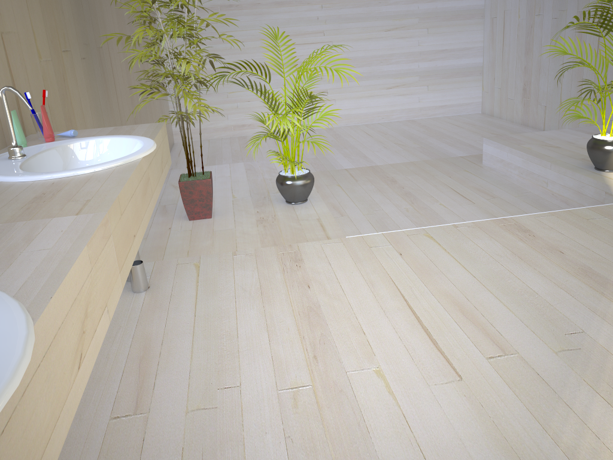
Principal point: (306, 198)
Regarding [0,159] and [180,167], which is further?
[180,167]

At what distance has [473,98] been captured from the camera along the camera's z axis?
7.92m

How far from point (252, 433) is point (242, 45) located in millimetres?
6338

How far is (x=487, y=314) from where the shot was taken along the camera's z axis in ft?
6.75

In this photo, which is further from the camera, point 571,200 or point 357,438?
point 571,200

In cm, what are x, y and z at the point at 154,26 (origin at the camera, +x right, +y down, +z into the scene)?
(-191, -216, 668)

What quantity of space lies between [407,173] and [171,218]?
2.46 metres

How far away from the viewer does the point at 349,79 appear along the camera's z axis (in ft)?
24.8

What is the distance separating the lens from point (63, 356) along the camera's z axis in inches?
28.9

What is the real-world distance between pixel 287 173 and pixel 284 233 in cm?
59

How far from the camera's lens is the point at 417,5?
24.3 feet

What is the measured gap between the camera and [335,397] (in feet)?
5.43

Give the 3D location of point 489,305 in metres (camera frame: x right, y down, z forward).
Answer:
(0.73, 0.43, 2.12)

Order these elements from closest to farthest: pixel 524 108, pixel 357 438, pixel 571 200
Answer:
pixel 357 438 → pixel 571 200 → pixel 524 108

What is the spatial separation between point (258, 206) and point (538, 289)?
1884 mm

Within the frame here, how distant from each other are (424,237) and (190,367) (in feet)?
4.84

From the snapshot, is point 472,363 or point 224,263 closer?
point 472,363

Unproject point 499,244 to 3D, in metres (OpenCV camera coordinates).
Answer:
(0.98, 0.23, 2.68)

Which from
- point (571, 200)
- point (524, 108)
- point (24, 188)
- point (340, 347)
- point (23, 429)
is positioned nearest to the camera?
point (23, 429)

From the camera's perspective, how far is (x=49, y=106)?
240 cm

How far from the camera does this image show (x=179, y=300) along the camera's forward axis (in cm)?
234

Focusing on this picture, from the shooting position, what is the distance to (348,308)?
2170 mm

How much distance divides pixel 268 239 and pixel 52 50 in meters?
1.44
